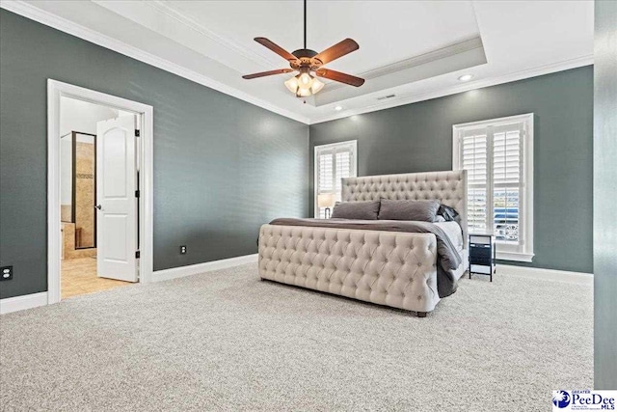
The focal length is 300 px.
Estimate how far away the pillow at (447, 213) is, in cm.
440.6
